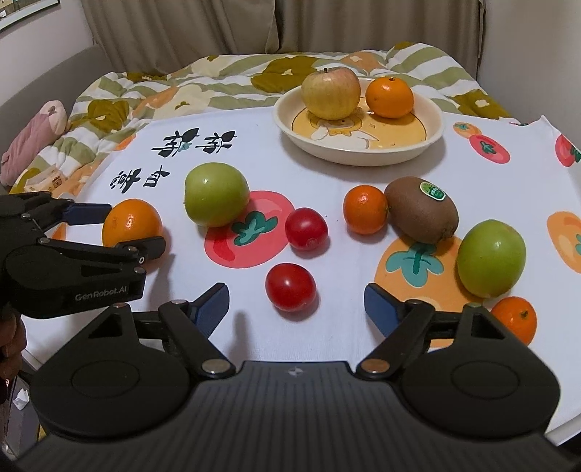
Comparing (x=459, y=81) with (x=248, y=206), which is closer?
(x=248, y=206)

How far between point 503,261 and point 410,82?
78.8 cm

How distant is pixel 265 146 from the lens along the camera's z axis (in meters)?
0.304

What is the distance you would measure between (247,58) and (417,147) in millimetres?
1090

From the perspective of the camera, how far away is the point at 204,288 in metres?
0.191

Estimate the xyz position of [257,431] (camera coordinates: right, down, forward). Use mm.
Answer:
(-7, 37, 37)

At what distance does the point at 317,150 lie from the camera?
0.245 meters

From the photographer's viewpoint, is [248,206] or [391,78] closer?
[248,206]

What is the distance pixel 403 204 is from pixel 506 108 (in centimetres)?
121.0

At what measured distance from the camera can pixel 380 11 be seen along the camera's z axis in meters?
0.955

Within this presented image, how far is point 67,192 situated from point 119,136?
303mm

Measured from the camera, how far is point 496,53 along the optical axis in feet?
2.611

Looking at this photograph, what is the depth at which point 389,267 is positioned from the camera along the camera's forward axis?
186 mm

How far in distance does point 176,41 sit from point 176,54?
0.090 meters

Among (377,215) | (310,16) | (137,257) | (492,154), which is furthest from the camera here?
(310,16)

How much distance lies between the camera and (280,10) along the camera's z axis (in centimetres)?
95.8

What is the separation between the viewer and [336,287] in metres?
0.181

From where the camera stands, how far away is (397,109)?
11.29 inches

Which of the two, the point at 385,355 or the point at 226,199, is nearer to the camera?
the point at 385,355

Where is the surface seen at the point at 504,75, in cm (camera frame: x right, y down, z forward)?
(94.6, -66.5, 79.4)

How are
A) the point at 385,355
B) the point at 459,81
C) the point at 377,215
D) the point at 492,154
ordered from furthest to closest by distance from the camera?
the point at 459,81
the point at 492,154
the point at 377,215
the point at 385,355

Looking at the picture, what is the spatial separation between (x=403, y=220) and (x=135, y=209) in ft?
0.689

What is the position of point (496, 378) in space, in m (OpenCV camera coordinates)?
(0.047, 0.036, 0.041)
